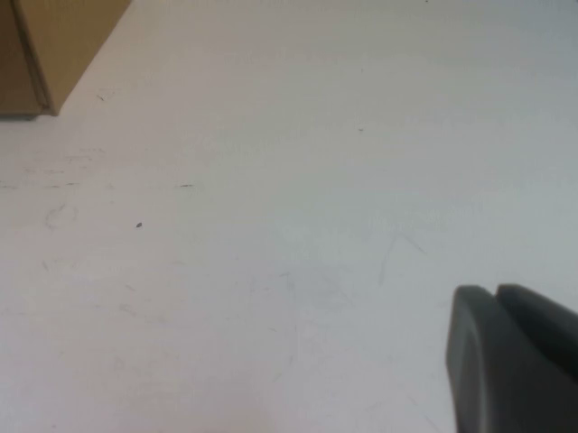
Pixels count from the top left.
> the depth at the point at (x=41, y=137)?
Somewhere near 0.429 m.
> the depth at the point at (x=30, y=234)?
Somewhere near 0.342 m.
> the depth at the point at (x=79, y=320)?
Somewhere near 0.287 m.
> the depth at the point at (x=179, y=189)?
Somewhere near 0.373 m.
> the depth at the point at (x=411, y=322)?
Somewhere near 0.281 m.
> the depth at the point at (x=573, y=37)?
Somewhere near 0.558 m.
